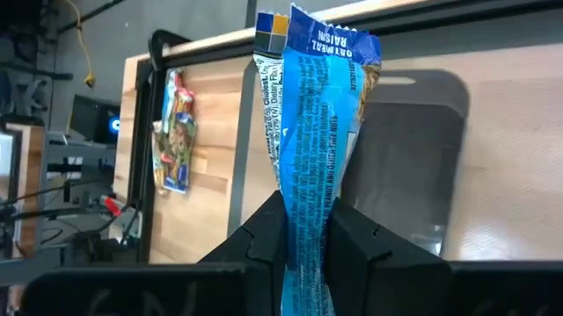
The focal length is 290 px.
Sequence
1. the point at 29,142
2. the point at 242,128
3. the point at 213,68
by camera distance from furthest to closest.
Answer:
the point at 29,142 > the point at 213,68 > the point at 242,128

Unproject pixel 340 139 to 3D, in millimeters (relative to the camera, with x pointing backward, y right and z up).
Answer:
(-84, 18, 5)

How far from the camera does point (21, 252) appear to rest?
1186mm

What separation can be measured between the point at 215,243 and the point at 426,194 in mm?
311

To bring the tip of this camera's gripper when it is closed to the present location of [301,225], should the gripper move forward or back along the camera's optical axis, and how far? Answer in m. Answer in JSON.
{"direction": "back", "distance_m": 0.024}

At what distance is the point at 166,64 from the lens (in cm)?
53.2

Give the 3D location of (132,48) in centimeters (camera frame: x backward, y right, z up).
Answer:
(-250.4, -129.7, 94.1)

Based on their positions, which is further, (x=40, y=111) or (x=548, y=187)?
(x=40, y=111)

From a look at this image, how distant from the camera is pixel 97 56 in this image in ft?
9.852

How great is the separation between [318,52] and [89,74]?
3750 mm

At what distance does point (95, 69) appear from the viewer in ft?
9.887

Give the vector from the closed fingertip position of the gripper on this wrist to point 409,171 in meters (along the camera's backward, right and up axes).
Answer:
(-0.168, 0.115, 0.003)

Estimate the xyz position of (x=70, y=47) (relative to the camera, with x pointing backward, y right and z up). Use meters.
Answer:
(-3.498, -2.576, 1.329)

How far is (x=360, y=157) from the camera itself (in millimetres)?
306

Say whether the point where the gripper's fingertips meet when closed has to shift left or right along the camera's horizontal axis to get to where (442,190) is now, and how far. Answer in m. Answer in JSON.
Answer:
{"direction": "right", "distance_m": 0.137}

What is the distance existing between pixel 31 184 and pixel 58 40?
145.00 inches

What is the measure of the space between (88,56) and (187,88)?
11.235ft

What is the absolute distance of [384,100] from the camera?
0.960ft

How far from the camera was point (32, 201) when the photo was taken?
1194mm

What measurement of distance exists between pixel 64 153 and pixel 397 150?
5.348 ft

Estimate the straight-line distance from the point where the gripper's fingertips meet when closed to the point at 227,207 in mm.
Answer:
341

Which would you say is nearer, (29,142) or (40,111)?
(29,142)

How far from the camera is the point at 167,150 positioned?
1.659 ft

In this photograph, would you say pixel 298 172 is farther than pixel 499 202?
No

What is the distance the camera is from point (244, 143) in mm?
418

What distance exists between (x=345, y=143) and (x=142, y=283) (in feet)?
0.214

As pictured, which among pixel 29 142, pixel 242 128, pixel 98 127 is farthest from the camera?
pixel 98 127
